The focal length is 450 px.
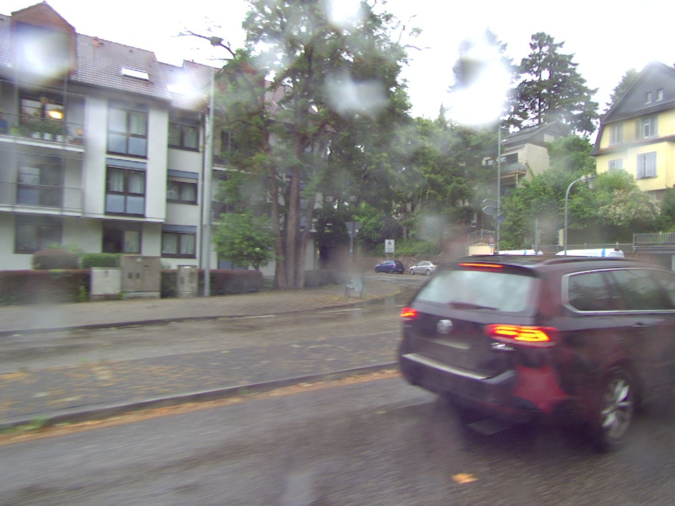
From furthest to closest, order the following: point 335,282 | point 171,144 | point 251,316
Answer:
point 171,144 → point 335,282 → point 251,316

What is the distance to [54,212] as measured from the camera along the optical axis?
67.4 feet

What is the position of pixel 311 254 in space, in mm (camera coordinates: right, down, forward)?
(-1561, 96, 27023)

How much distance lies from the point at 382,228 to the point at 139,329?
5037 cm

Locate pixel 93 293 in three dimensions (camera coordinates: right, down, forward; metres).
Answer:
(-7.30, 1.17, 13.61)

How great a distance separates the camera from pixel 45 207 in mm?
19273

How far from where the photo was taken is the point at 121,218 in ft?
71.9

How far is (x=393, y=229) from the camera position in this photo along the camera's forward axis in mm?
60755

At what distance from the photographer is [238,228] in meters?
18.0

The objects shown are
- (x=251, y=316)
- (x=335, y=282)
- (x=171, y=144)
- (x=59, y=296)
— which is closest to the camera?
(x=59, y=296)

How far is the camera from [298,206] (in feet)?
70.3

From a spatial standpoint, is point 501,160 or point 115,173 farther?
point 501,160

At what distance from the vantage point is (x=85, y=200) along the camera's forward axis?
20.3 m

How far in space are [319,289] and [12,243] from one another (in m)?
13.8

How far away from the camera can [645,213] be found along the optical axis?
34141mm

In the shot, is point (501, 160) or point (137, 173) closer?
point (137, 173)

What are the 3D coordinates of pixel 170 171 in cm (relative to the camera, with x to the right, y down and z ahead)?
(-853, -399, 2309)

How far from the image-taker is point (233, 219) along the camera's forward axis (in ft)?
60.5

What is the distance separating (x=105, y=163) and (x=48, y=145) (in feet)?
7.57

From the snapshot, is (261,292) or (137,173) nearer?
(261,292)

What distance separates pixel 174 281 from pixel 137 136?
936 centimetres

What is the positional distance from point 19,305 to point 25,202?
9.60m

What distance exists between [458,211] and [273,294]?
35853 mm
